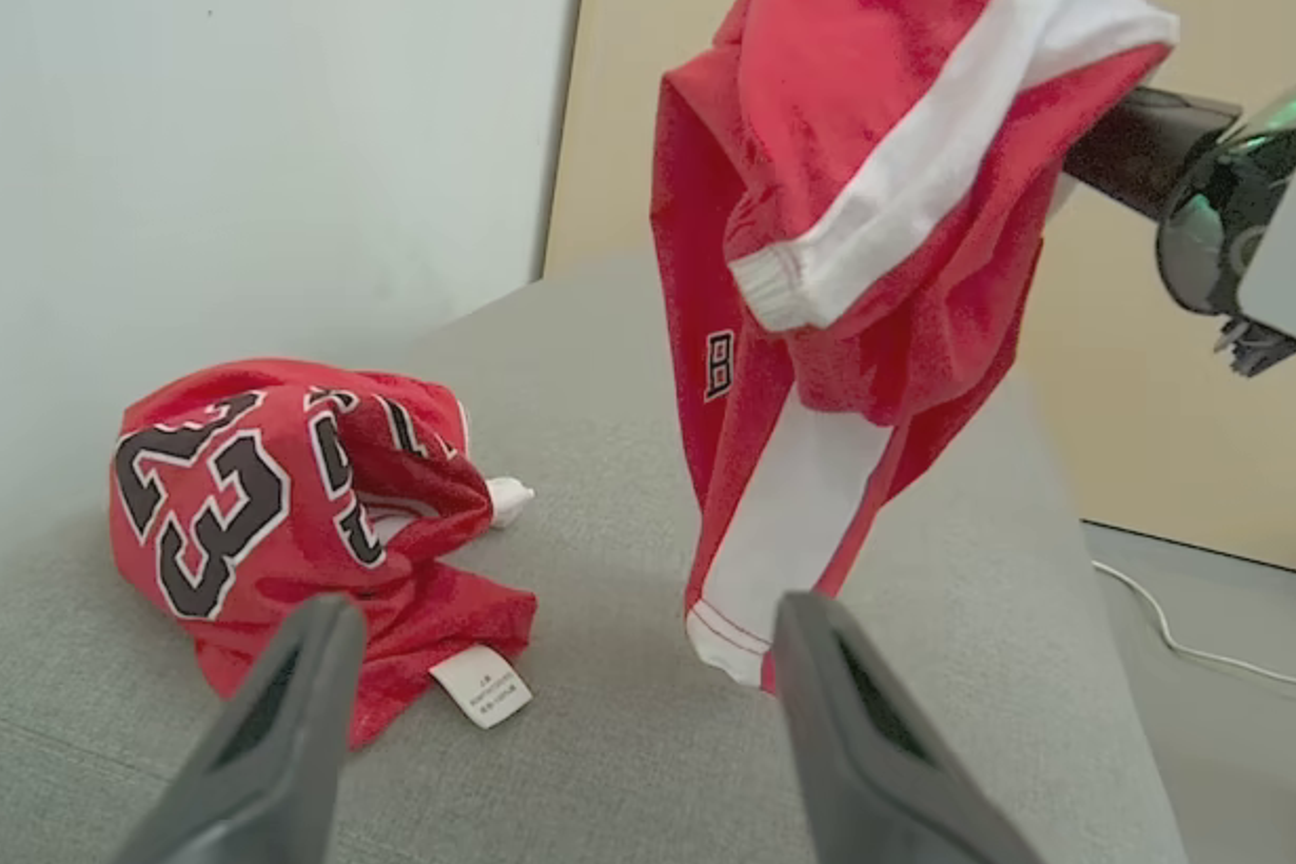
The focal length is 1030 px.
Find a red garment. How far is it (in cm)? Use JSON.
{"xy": [890, 95], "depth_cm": 23.5}
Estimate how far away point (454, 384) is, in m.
0.64
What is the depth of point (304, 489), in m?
0.34
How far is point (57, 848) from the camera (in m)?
0.36
